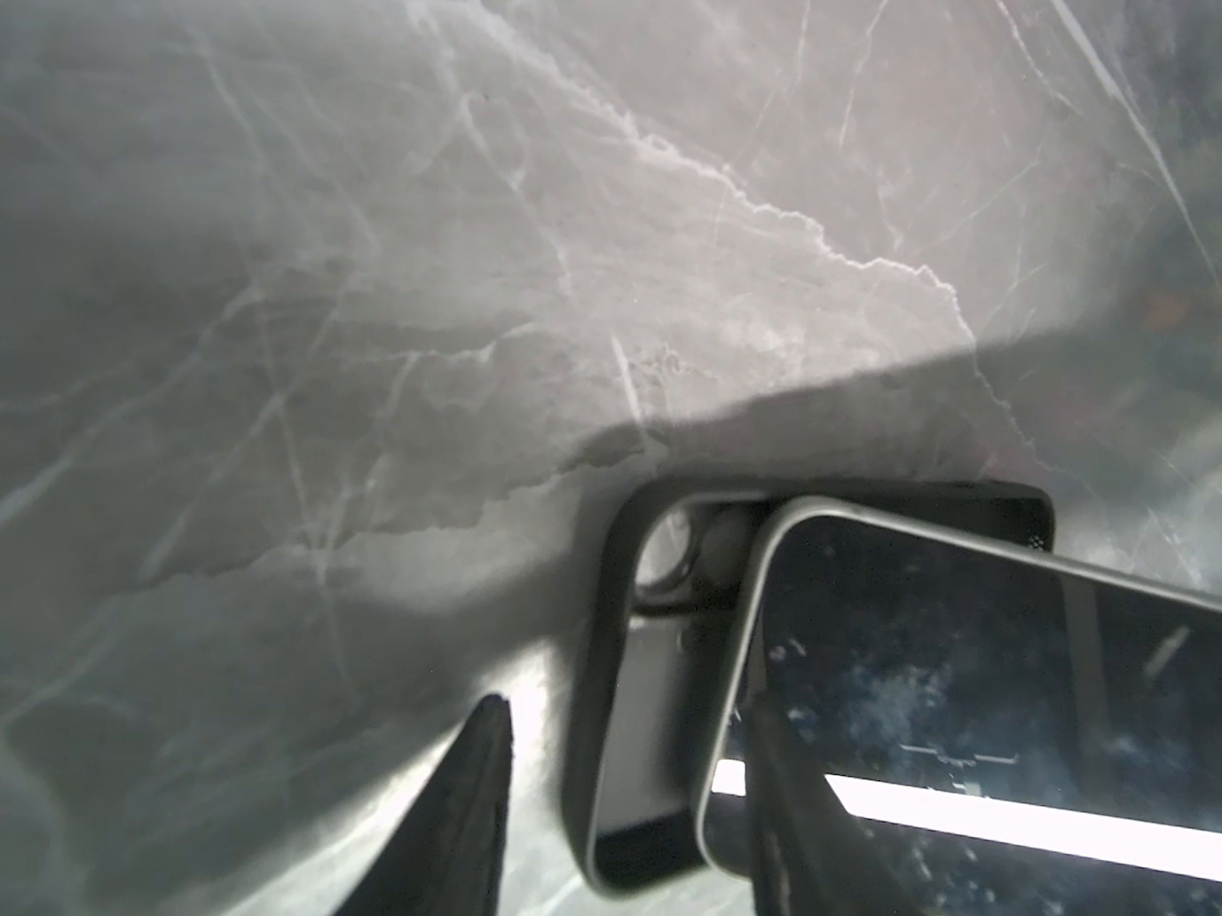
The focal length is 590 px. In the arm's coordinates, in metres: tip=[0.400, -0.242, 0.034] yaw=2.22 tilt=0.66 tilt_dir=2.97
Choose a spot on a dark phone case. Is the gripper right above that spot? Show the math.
Dark phone case: at (650, 677)
Going straight down, the gripper lands at: (586, 691)
Offset right in the picture ≈ 0.010 m
Offset up in the picture ≈ 0.002 m
Picture right, in the arm's axes = (cos(yaw), sin(yaw)) = (cos(2.22), sin(2.22)) = (-0.605, 0.797)
Picture up, in the arm's axes = (-sin(yaw), cos(yaw)) = (-0.797, -0.605)
Move = offset right * picture right + offset up * picture up = 0.010 * (-0.605, 0.797) + 0.002 * (-0.797, -0.605) = (-0.008, 0.007) m
Goal = tip + move = (0.400, -0.242) + (-0.008, 0.007) = (0.392, -0.235) m
Distance to move = sqrt((-0.008)^2 + 0.007^2) = 0.011 m
Lined up (within 0.02 m)? 0.011 < 0.02, so yes
